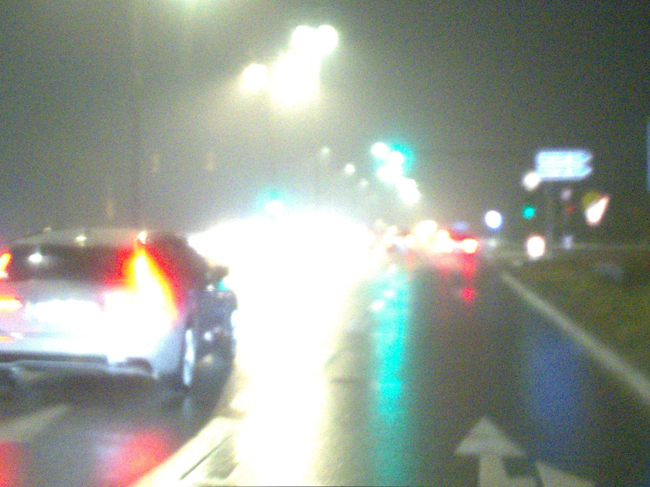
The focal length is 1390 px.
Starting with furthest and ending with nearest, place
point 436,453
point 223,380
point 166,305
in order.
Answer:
point 223,380
point 166,305
point 436,453

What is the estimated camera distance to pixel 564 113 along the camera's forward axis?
2688 inches

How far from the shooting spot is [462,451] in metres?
9.81

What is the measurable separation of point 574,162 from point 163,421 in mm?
59218

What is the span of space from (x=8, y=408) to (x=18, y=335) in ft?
1.97

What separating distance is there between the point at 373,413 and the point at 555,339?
191ft

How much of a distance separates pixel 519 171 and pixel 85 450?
59189 mm

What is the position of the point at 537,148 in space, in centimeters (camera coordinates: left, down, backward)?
(-1045, -463, -6868)

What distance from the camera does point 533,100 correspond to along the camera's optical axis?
224 feet

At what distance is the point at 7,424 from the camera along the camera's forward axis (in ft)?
33.4

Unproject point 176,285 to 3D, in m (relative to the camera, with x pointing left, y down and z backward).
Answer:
(1.28, 0.36, -12.00)

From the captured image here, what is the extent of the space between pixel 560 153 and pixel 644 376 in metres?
54.9

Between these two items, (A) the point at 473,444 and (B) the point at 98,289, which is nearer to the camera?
(A) the point at 473,444

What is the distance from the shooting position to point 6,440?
9614 millimetres

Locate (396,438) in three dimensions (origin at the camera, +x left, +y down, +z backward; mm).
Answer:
(-532, 1442, -10338)

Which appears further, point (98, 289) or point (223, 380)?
point (223, 380)

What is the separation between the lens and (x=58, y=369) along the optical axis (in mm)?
10939

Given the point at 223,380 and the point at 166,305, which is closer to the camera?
the point at 166,305

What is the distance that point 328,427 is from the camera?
10.8m

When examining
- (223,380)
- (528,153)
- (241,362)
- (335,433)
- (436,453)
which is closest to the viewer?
(436,453)

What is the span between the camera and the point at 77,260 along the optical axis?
36.7 feet

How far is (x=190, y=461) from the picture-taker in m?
9.02

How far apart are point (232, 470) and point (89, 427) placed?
2.08m
